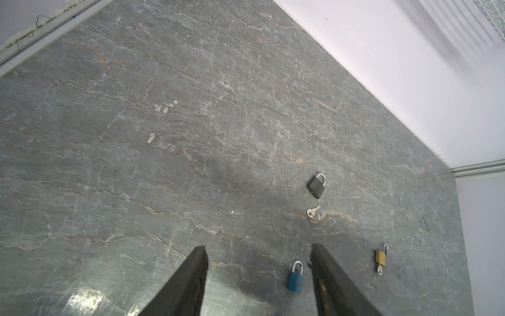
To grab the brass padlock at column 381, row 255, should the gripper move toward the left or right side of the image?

Right

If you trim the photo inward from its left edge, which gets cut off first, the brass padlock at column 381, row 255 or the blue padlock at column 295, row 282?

The blue padlock

